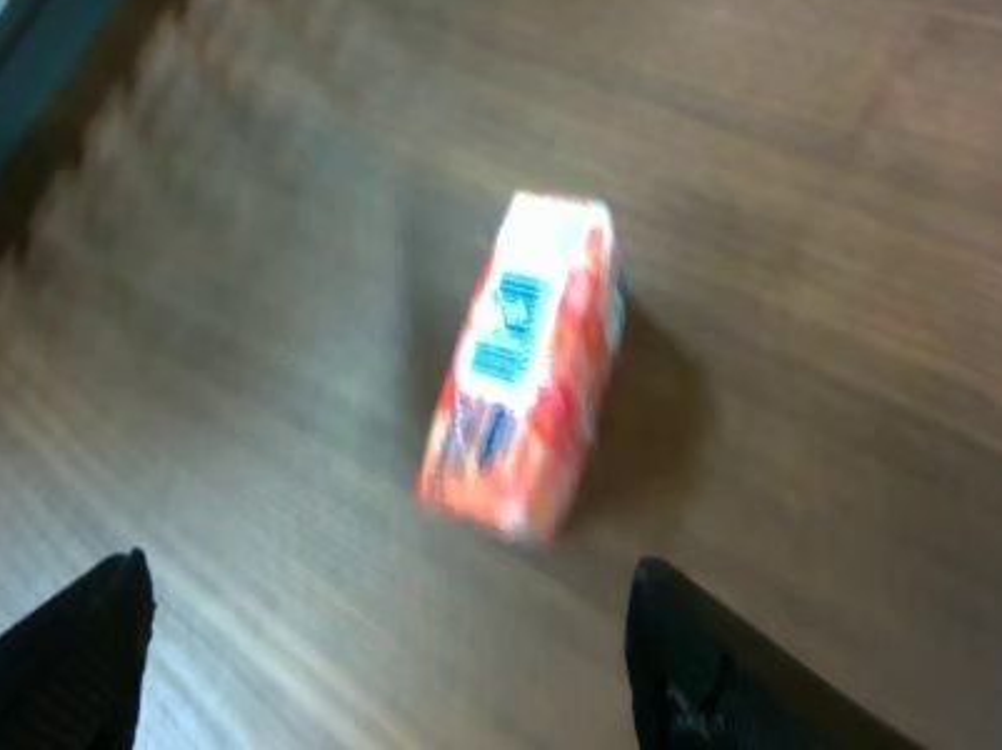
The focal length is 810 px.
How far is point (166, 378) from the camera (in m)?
0.267
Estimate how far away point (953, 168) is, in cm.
20.5
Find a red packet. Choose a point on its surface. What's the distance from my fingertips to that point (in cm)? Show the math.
Where the fingertips would meet: at (385, 595), depth ≈ 9.5 cm
Red packet: at (540, 333), depth ≈ 17.3 cm
Ahead = object depth - fingertip depth = 17.3 - 9.5 = 7.8 cm
Right of the fingertips ≈ 3.3 cm
Down from the fingertips ≈ -2.7 cm
Straight-line distance = √(ahead² + right² + down²) = √(7.8² + 3.3² + (-2.7)²) = 8.9 cm
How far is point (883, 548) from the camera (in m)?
0.186
